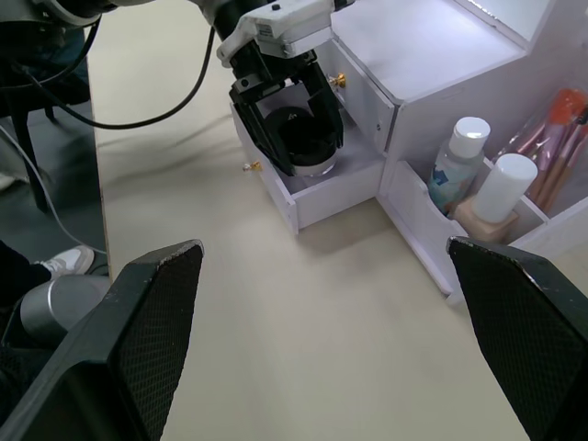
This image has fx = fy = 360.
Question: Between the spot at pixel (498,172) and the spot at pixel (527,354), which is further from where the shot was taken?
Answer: The spot at pixel (498,172).

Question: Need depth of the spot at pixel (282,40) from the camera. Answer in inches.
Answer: 8.6 in.

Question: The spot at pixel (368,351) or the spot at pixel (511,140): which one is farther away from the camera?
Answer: The spot at pixel (511,140).

